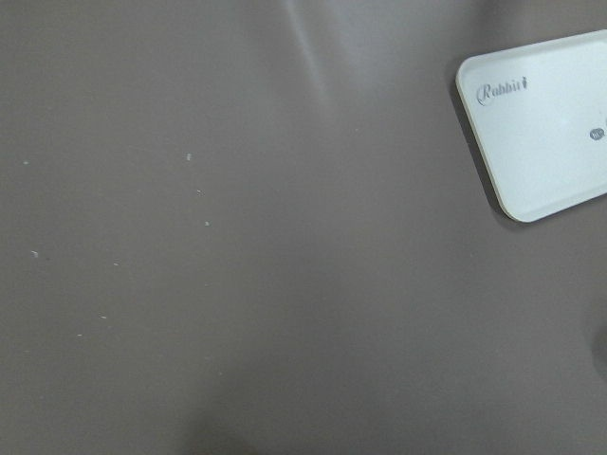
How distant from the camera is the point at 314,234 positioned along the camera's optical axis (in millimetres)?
473

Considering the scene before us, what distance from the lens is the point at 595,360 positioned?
0.549 meters

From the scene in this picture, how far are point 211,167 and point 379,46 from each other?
25.6 centimetres

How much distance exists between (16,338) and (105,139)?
0.198 m

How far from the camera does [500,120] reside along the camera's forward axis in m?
0.563

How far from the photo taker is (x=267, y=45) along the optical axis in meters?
0.492

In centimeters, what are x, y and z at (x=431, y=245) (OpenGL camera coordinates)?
(14.7, -1.7, -51.0)

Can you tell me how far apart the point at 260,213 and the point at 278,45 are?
0.636ft

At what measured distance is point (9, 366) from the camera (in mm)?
379

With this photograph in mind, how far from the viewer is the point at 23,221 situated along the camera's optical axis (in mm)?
400

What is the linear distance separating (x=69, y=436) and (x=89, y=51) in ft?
1.190

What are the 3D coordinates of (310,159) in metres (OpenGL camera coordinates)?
(0.007, 0.078, -0.485)

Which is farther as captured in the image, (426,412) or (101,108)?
(426,412)

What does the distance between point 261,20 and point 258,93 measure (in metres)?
0.087

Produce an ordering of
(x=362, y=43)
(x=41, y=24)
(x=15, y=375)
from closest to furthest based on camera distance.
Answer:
(x=15, y=375) → (x=41, y=24) → (x=362, y=43)

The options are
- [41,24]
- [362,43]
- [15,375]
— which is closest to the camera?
[15,375]

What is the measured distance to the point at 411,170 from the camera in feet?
1.699

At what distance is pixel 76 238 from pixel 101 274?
0.041 m

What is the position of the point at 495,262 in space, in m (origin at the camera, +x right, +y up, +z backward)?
(0.230, -0.039, -0.530)

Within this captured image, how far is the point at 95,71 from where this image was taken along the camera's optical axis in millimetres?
437

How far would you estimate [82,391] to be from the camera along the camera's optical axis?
1.285 feet

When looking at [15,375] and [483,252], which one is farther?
[483,252]
